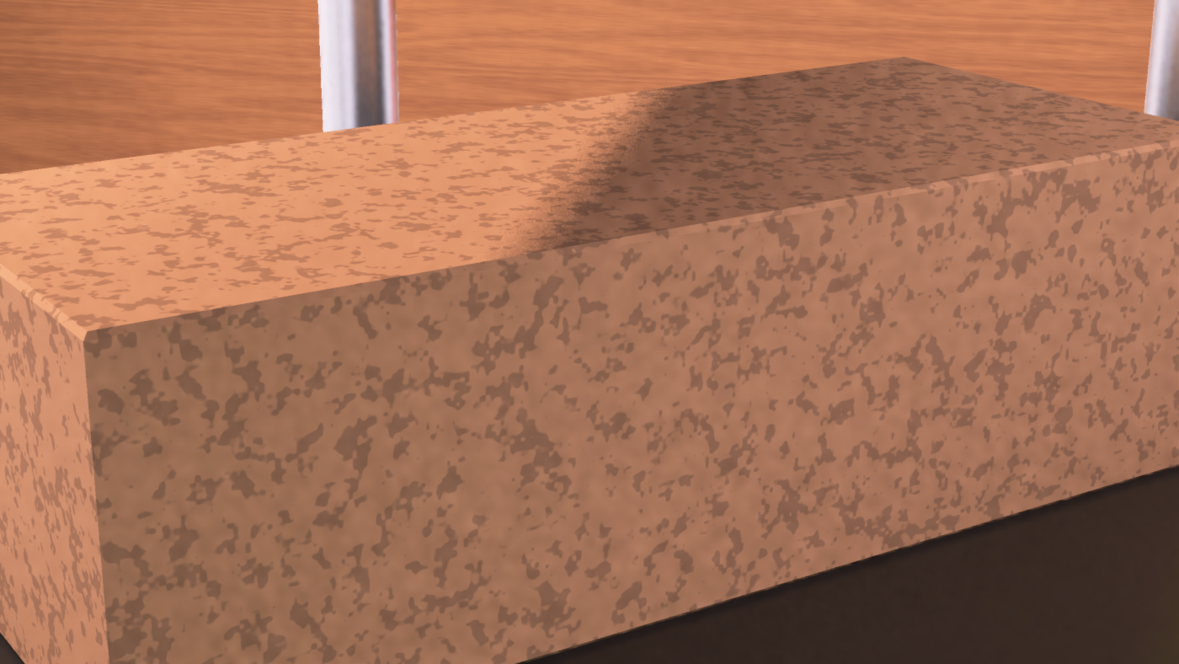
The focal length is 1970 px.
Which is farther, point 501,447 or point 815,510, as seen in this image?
point 815,510

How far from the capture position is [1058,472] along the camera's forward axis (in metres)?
0.306

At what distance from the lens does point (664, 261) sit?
25.2 cm

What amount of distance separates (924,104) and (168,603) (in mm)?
159

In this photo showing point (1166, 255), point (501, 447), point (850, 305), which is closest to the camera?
point (501, 447)

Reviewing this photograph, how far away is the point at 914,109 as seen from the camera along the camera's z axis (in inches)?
12.69

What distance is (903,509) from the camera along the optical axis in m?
0.289

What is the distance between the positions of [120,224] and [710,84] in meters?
0.122

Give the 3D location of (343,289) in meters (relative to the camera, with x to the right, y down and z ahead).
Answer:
(-0.029, -0.005, 0.228)

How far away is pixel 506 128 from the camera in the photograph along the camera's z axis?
0.307 metres

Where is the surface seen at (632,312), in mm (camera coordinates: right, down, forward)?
(5, -3, 252)

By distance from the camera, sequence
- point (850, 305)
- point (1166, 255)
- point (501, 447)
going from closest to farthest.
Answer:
point (501, 447), point (850, 305), point (1166, 255)

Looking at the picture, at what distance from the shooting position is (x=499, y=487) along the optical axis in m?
0.248

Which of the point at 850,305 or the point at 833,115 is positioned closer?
the point at 850,305

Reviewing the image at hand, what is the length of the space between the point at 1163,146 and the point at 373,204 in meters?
0.122

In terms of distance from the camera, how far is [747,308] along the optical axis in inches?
10.33

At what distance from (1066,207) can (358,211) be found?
0.347 ft

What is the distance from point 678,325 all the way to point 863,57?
10.224 ft

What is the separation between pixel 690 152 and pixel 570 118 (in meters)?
0.030

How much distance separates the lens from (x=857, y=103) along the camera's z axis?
12.85 inches

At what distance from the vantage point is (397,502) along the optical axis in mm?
240

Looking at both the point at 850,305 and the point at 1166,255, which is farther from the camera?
the point at 1166,255

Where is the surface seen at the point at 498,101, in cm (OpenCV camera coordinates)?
(-16.2, -41.2, 352.5)
